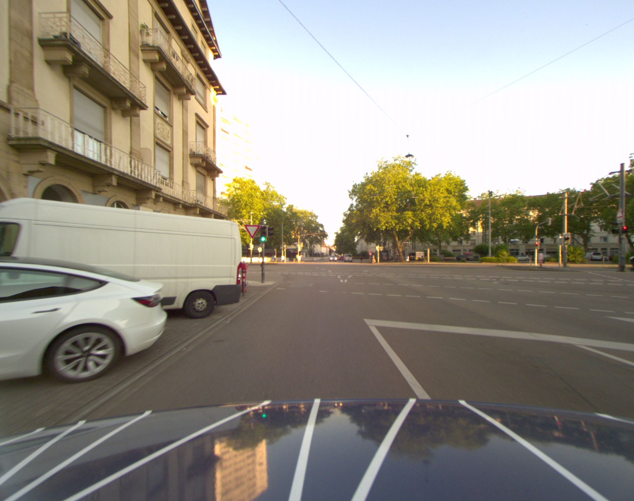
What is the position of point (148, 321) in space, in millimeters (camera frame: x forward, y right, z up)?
(3779, -2269, -959)

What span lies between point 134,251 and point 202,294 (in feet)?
5.42

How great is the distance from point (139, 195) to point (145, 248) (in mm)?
9500

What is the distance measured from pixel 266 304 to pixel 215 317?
2.27 m

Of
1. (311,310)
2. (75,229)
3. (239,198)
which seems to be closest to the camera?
(75,229)

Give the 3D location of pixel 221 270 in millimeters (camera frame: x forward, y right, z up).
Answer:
(6756, -2274, -491)

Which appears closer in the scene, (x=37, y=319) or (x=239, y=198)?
(x=37, y=319)

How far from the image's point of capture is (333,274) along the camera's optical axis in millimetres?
22308

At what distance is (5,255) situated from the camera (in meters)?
4.53

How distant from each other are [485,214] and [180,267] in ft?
279

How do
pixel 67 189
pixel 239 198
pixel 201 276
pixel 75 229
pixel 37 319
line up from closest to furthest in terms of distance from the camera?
pixel 37 319 < pixel 75 229 < pixel 201 276 < pixel 67 189 < pixel 239 198

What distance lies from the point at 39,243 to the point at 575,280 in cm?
2285

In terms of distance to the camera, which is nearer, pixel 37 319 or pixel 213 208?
pixel 37 319

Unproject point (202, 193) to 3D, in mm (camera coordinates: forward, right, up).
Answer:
(21633, -8732, 4338)

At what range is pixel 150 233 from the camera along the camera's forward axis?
6.20m

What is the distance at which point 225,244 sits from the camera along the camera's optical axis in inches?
269

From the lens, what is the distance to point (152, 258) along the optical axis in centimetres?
618

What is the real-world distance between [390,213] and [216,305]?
44.3m

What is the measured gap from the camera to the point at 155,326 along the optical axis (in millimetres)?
4061

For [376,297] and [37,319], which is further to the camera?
[376,297]

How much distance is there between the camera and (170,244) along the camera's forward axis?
240 inches

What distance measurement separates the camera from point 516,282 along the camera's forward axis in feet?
50.2

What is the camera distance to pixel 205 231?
6581mm
